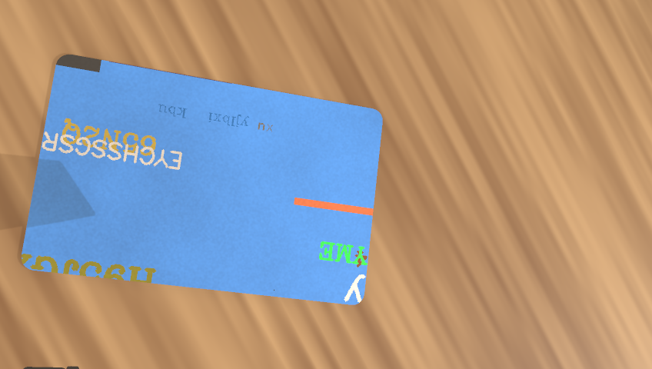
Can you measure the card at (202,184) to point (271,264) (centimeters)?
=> about 2.7 cm
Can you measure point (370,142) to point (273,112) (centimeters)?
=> about 2.8 cm
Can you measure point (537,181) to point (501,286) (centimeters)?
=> about 3.3 cm
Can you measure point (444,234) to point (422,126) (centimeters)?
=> about 3.1 cm
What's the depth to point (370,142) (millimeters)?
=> about 180 mm
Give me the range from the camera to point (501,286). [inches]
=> about 7.3 in
